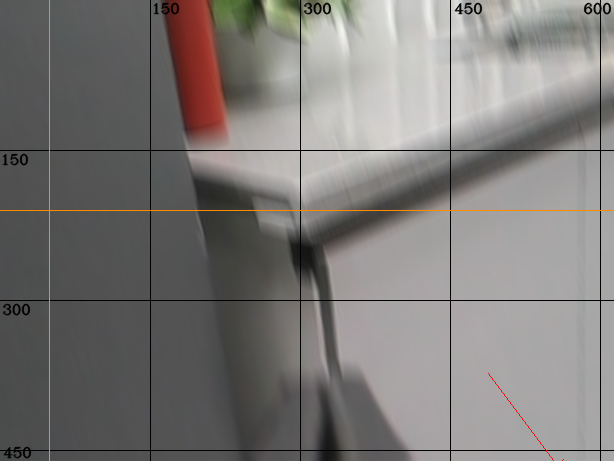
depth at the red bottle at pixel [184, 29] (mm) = 826
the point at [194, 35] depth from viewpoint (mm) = 834
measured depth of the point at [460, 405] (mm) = 896
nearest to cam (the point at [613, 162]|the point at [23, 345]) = point at [23, 345]
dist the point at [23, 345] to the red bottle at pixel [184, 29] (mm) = 437
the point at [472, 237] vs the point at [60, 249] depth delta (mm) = 331
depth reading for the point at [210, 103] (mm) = 872
